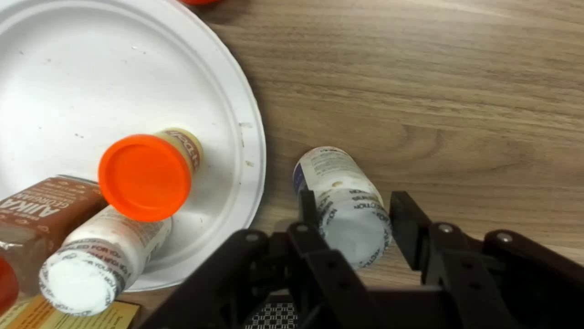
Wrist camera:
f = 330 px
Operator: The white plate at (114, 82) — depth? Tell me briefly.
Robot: 22.5 centimetres.
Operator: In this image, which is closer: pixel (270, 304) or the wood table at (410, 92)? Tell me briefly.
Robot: Going with the wood table at (410, 92).
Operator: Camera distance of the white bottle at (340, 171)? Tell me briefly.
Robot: I'd say 18.3 centimetres.
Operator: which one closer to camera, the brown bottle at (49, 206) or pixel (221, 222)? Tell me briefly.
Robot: The brown bottle at (49, 206) is nearer.
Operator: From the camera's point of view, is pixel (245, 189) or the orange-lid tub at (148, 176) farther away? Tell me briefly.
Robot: The farther one is pixel (245, 189).
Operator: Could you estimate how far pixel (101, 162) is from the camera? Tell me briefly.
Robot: Estimated at 18.3 centimetres.
